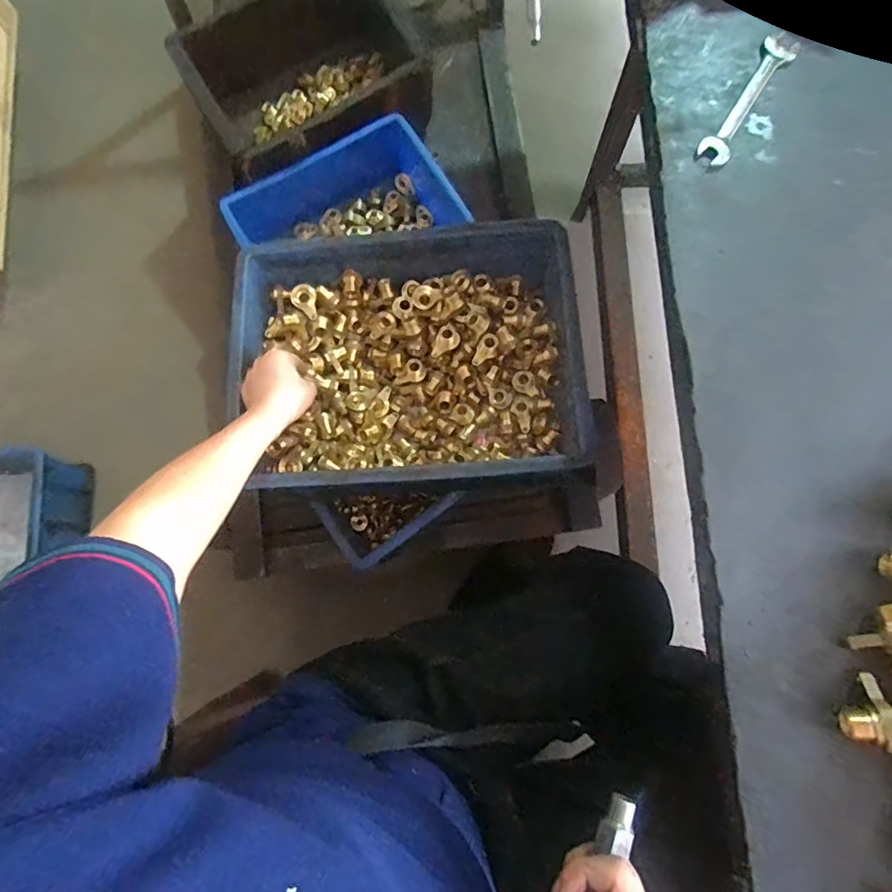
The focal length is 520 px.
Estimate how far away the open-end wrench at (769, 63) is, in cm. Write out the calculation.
Opposite edges: (789, 33), (707, 165)
Real span parallel to the image plane ≈ 13.7 cm
Span in pixels = √((789 - 707)² + (165 - 33)²) = 155 px
Depth = focal length × real span / span in pixels = 520 × 13.7 / 155 = 46.0 cm
